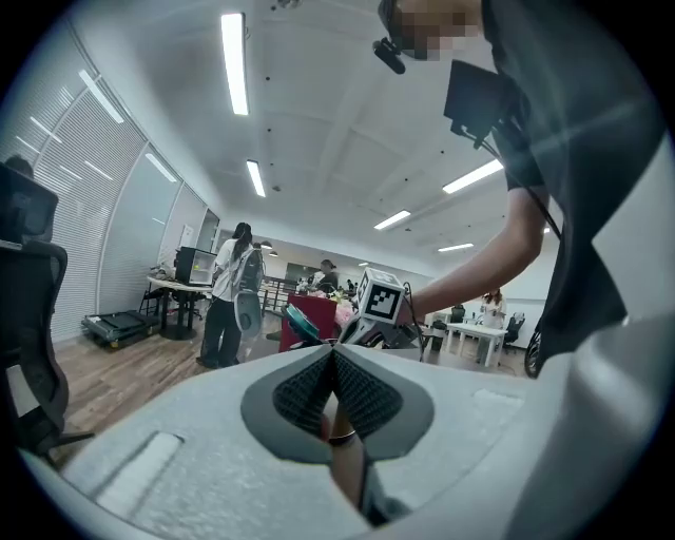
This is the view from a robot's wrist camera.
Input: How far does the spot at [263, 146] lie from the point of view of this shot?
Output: 9ft.
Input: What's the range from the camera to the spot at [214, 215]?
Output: 12ft.
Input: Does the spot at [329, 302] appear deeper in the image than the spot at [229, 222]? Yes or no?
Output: No.
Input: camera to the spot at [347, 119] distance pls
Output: 7ft.
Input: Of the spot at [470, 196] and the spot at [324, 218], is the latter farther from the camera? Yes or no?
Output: Yes.
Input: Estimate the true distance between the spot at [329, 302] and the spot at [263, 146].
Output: 12ft.
